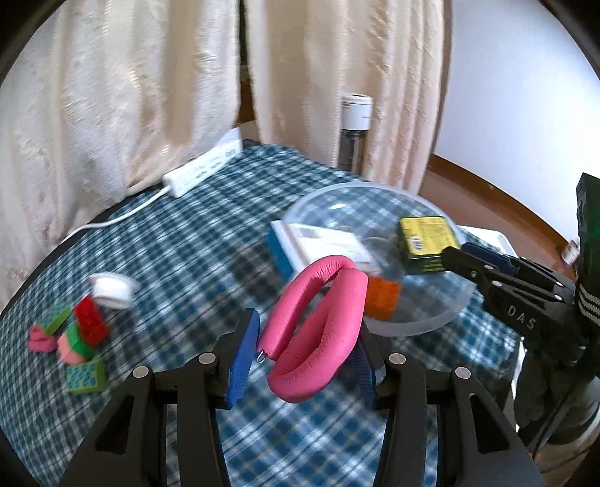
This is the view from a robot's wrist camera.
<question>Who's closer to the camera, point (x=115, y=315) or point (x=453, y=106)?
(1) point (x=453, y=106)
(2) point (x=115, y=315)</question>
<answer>2</answer>
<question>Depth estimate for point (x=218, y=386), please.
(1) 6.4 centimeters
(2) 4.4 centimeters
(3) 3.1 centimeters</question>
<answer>1</answer>
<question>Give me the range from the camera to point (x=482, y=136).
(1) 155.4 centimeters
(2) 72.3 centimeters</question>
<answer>1</answer>
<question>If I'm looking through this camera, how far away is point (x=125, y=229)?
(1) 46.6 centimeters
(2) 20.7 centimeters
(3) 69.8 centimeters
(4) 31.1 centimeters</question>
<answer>4</answer>
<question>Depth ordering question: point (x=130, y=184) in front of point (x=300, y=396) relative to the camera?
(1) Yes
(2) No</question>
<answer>2</answer>
